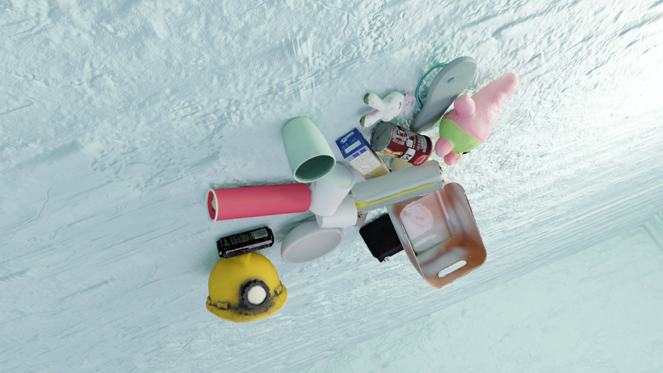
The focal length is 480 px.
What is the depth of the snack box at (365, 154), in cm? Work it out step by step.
Edges: (343, 135), (377, 176)
Physical span ≈ 12.1 cm
Span in the image = √((377 − 343)² + (176 − 135)²) = 53 px
Distance = focal length × physical span / span in the image = 480 × 12.1 / 53 = 109.6 cm
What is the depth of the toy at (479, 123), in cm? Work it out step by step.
Edges: (513, 73), (445, 163)
Physical span ≈ 24.5 cm
Span in the image = √((513 − 445)² + (163 − 73)²) = 113 px
Distance = focal length × physical span / span in the image = 480 × 24.5 / 113 = 104.1 cm
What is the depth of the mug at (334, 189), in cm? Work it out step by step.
Edges: (346, 167), (312, 213)
Physical span ≈ 13.0 cm
Span in the image = √((346 − 312)² + (213 − 167)²) = 57 px
Distance = focal length × physical span / span in the image = 480 × 13.0 / 57 = 109.5 cm
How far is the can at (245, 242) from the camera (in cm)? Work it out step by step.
Edges: (217, 249), (273, 235)
Physical span ≈ 14.3 cm
Span in the image = √((273 − 217)² + (249 − 235)²) = 58 px
Distance = focal length × physical span / span in the image = 480 × 14.3 / 58 = 118.3 cm
